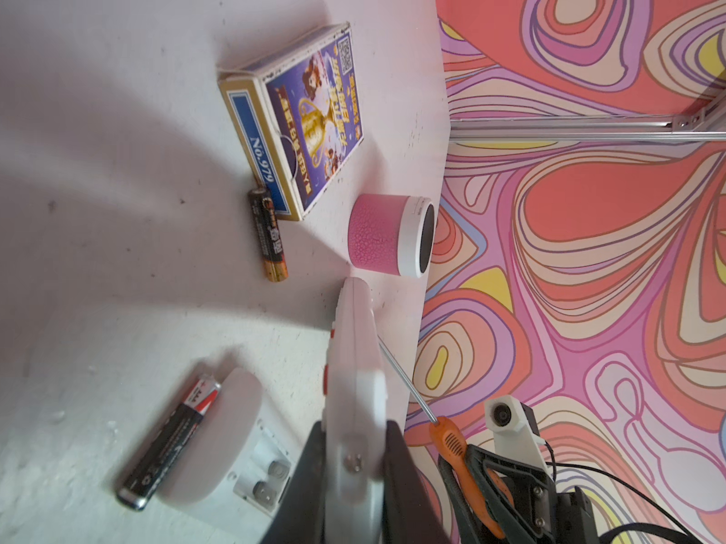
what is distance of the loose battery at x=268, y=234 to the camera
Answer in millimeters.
about 139 mm
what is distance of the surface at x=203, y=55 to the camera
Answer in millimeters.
about 104 mm
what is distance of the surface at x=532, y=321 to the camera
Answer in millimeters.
about 644 mm
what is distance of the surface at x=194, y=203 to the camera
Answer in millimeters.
about 109 mm
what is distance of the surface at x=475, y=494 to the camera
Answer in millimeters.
about 231 mm
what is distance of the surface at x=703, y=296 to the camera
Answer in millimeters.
about 564 mm
